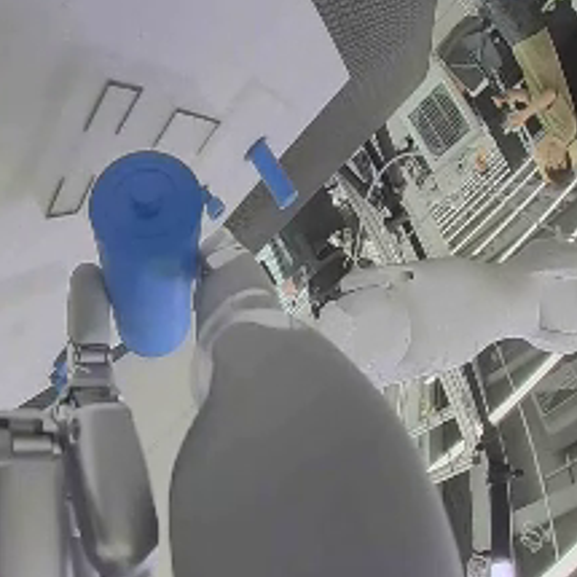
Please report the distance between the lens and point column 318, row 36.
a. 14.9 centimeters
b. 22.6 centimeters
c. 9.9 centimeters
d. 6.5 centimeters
b.
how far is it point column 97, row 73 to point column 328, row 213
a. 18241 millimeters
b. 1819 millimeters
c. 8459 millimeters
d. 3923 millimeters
b.
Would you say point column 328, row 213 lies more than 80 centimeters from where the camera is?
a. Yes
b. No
a.
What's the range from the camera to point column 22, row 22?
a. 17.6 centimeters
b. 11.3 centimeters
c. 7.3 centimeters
c.
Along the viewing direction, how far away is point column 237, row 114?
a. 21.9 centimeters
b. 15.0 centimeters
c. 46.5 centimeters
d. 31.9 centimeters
a.
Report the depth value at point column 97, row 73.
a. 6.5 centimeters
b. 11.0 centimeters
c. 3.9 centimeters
b.
